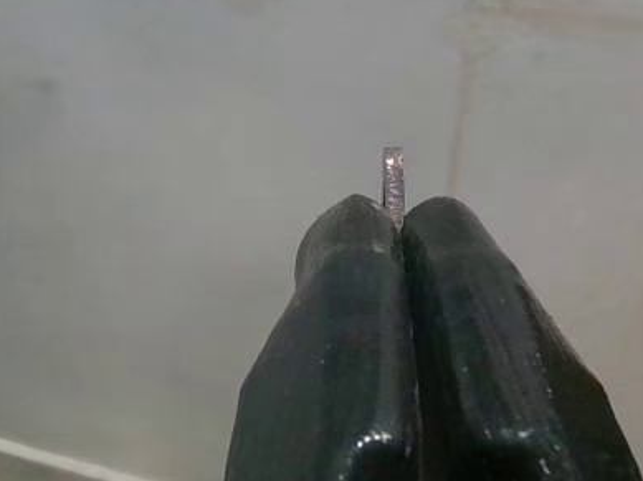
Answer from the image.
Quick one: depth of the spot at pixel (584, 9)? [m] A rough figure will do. 0.59 m.
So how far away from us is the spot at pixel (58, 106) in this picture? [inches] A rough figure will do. Close to 31 in.
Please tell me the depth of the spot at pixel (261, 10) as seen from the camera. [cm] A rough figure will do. Looks like 66 cm.
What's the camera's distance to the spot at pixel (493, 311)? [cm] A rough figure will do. Estimated at 7 cm.
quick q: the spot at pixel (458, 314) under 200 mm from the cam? Yes
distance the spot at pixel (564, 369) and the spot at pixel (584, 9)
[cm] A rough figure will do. ~61 cm
